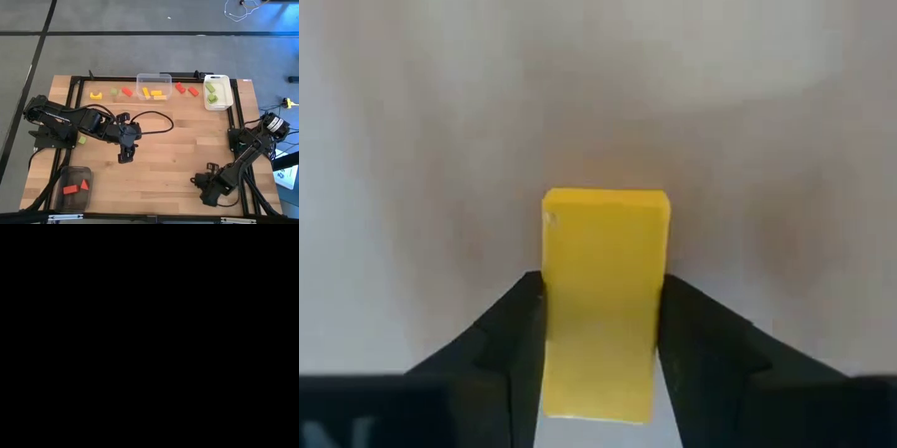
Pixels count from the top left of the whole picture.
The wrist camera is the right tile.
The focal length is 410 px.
true distance the spot at <808, 240> to the smooth yellow block at <603, 299> (cm): 5.8
Euclidean the spot at <678, 123>–the spot at <705, 205> (cm): 2.2
viewer distance to the spot at <729, 206> (cm): 10.8
